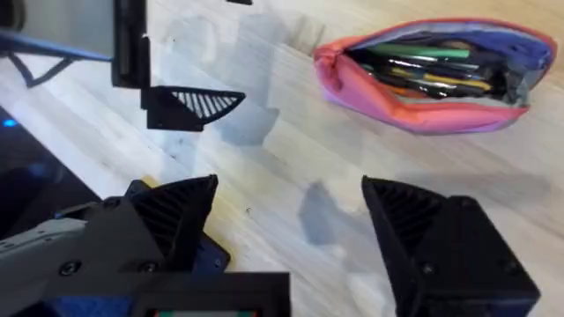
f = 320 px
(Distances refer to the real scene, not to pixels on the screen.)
A straight line from the point at <414, 108> to the point at <354, 278> would be 8.4 in long.
The point at <154, 92> lies at a distance from the point at <50, 48> of about 3.5 in.
The photo places the point at <13, 24> at a depth of 8.0 in.
Between the point at <13, 24> and the point at <184, 111>, the distance is 5.5 in.
